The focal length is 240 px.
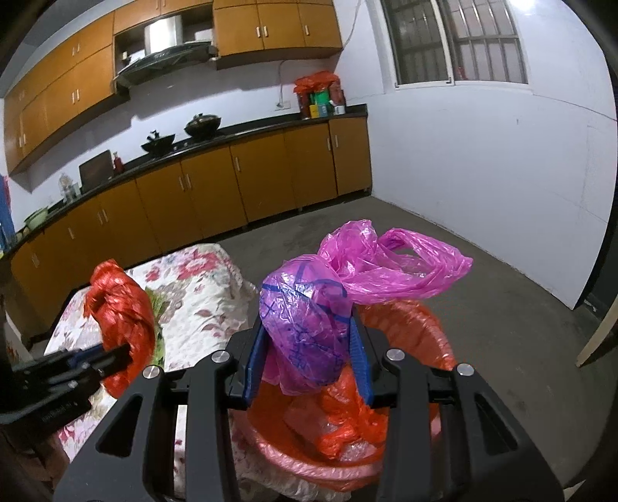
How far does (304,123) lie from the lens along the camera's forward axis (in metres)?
1.657

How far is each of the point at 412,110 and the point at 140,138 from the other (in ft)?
7.468

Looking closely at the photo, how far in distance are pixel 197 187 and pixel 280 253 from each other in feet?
2.592

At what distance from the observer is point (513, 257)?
96.3cm

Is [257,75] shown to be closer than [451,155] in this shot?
No

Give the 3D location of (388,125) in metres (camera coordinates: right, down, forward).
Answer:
(0.621, -0.978, 1.600)

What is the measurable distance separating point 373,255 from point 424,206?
168.6 cm

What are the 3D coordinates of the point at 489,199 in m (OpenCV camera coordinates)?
(1.012, -0.291, 1.031)

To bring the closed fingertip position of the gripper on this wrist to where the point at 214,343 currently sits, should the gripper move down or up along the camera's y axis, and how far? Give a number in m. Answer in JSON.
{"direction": "down", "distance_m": 0.099}

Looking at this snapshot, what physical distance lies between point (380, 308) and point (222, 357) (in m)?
0.308

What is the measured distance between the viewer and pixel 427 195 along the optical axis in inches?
59.81

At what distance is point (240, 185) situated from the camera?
1.690m

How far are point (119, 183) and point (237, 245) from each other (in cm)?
106.0

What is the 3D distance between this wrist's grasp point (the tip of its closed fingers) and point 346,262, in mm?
37

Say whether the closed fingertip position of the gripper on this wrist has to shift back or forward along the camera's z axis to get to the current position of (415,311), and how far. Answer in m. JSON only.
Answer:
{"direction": "forward", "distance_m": 0.179}

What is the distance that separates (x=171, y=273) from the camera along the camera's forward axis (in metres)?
0.501

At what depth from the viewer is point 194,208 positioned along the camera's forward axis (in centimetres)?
161.7

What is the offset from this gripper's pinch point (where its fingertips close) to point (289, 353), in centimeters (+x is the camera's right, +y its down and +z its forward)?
(-0.9, 0.7, -3.5)

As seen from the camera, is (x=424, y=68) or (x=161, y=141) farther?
(x=161, y=141)

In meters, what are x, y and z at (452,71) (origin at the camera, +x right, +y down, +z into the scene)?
(0.871, -1.088, 0.928)

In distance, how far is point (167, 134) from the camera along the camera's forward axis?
1705 mm

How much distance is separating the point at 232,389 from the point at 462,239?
63.61 inches

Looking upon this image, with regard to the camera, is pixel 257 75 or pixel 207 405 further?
pixel 257 75

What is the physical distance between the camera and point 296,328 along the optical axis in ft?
0.310

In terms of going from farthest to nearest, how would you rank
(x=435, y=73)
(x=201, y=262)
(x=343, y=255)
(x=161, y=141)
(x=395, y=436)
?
(x=161, y=141), (x=435, y=73), (x=201, y=262), (x=343, y=255), (x=395, y=436)

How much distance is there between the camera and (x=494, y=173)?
36.98 inches

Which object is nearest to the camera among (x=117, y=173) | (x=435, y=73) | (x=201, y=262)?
(x=201, y=262)
